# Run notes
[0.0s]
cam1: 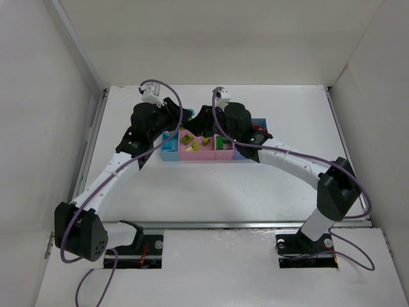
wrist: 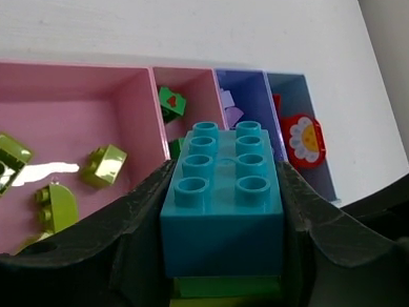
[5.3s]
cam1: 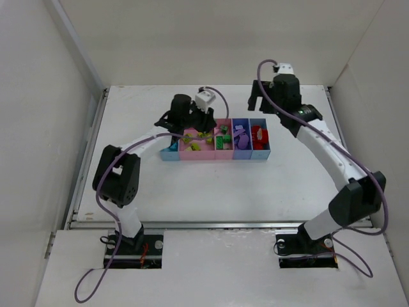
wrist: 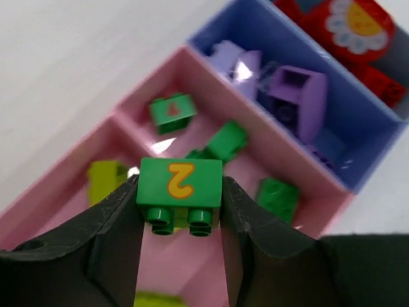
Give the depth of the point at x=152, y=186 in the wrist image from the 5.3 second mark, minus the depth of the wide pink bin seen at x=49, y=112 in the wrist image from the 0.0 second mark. -26.7 centimeters
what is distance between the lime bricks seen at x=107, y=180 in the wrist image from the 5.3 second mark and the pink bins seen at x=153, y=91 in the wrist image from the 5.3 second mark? 7.8 centimeters
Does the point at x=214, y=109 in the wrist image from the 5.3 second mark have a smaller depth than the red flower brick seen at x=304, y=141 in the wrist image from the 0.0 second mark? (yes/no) Yes
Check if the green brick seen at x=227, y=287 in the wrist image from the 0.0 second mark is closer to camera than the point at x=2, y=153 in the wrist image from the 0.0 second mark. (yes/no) Yes
